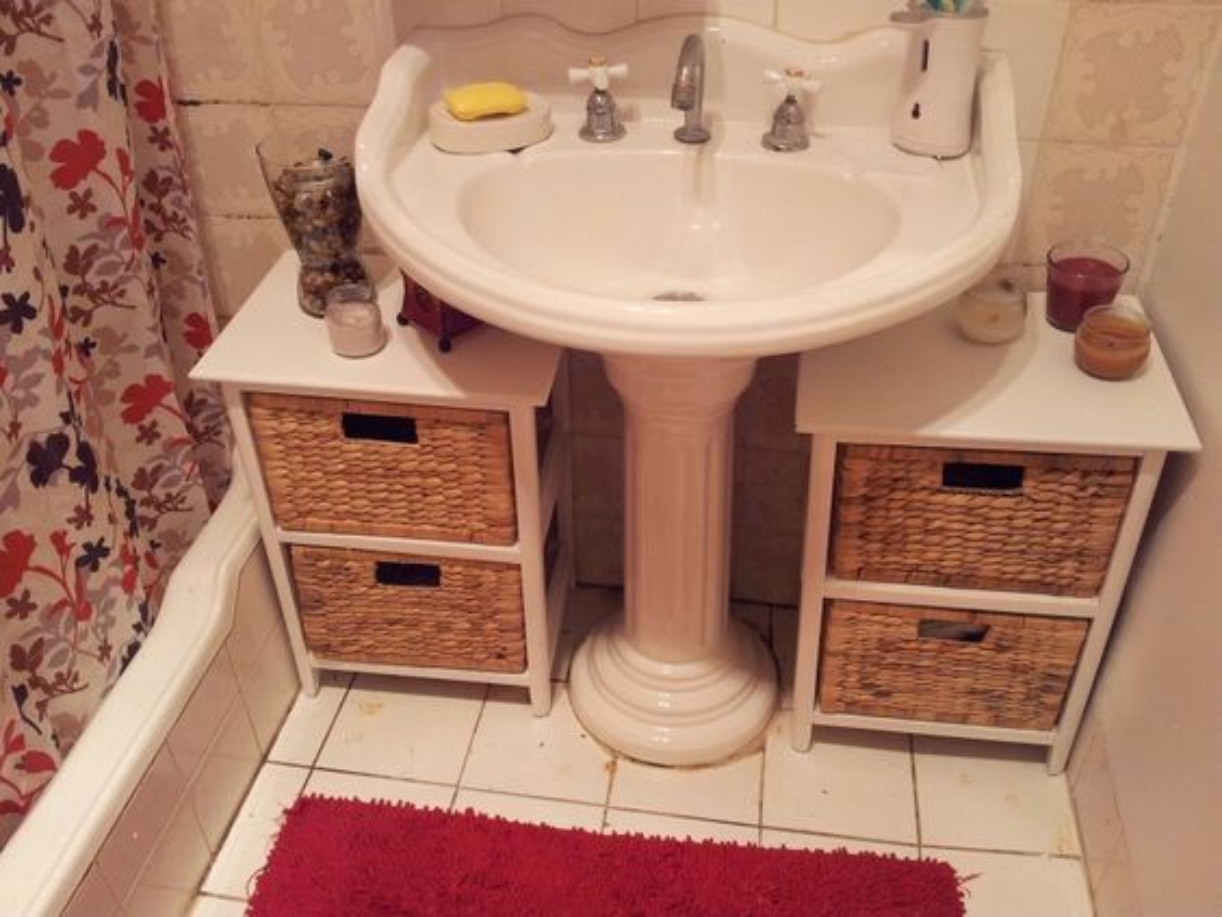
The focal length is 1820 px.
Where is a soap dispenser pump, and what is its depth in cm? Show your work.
Position in the image: (939, 81)
Edges: (928, 155), (945, 14)
Span in pixels = √((945 - 928)² + (155 - 14)²) = 142 px
True span ≈ 13.6 cm
Distance from the camera = focal length · true span / span in pixels = 1820 · 13.6 / 142 = 174.3 cm
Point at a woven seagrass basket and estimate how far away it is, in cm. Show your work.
Position in the image: (978, 517)
Edges: (833, 514), (1121, 519)
Span in pixels = √((1121 - 833)² + (519 - 514)²) = 288 px
True span ≈ 28.4 cm
Distance from the camera = focal length · true span / span in pixels = 1820 · 28.4 / 288 = 179.5 cm
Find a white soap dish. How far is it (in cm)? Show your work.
Position in the image: (490, 128)
Edges: (430, 135), (551, 122)
Span in pixels = √((551 - 430)² + (135 - 122)²) = 122 px
True span ≈ 12.0 cm
Distance from the camera = focal length · true span / span in pixels = 1820 · 12.0 / 122 = 179.0 cm
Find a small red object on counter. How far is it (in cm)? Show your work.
Position in the image: (432, 315)
Edges: (404, 295), (469, 330)
Span in pixels = √((469 - 404)² + (330 - 295)²) = 74 px
True span ≈ 7.4 cm
Distance from the camera = focal length · true span / span in pixels = 1820 · 7.4 / 74 = 182.0 cm
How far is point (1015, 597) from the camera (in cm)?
183.9
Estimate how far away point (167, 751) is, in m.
1.82
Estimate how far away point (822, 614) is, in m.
1.91
